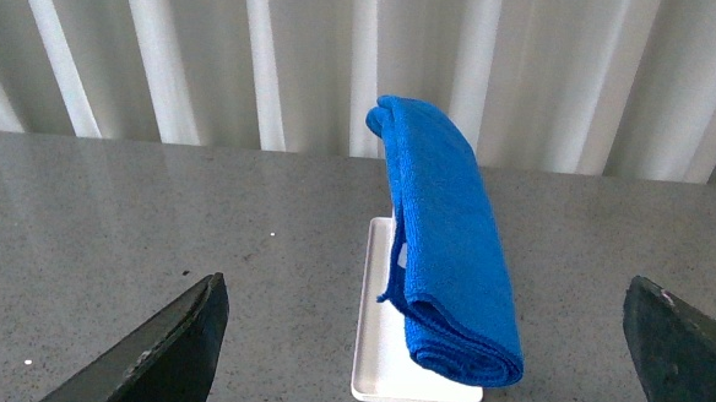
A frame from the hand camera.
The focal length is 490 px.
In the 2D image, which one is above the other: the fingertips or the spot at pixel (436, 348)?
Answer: The fingertips.
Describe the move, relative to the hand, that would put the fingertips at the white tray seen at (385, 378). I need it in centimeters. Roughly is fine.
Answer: Left by 0 centimeters, then down by 27 centimeters, then forward by 20 centimeters.
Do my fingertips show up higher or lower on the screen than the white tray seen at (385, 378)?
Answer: Higher.
